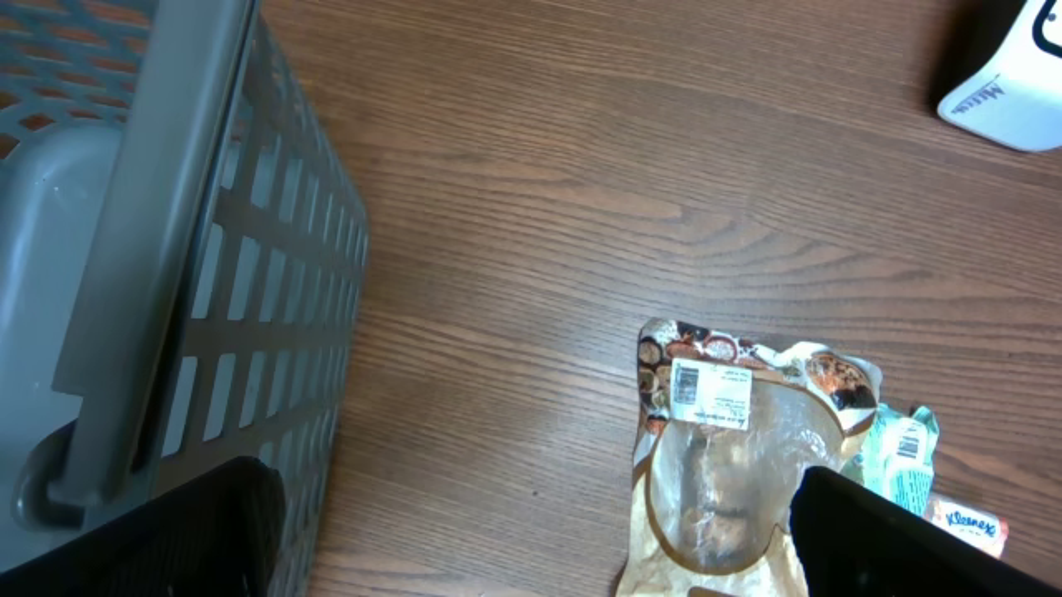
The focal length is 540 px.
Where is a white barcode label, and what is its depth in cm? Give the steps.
Position in the image: (709, 387)
Opposite edges: (670, 388), (749, 400)
Apparent span = √((749 − 670)² + (400 − 388)²) = 80 px
Real span ≈ 4.8 cm
Distance = focal length × real span / apparent span = 540 × 4.8 / 80 = 32.4 cm
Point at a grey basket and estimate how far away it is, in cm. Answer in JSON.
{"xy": [186, 232], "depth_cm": 10.7}
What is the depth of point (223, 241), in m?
0.140
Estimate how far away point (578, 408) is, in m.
0.372
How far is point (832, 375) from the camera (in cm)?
32.7
